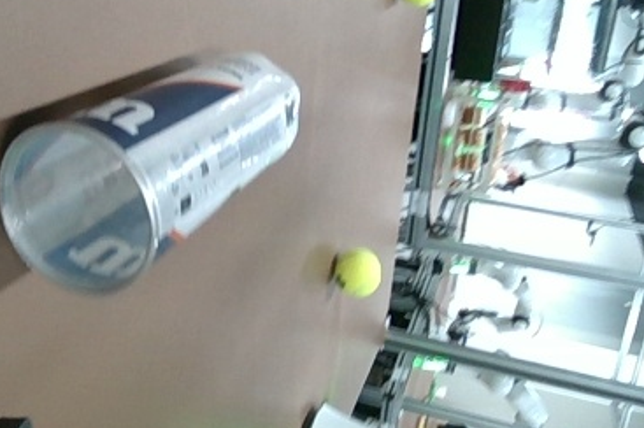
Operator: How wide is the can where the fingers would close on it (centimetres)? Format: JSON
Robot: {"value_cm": 7}
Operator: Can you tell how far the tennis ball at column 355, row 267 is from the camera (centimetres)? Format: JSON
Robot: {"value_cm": 95}
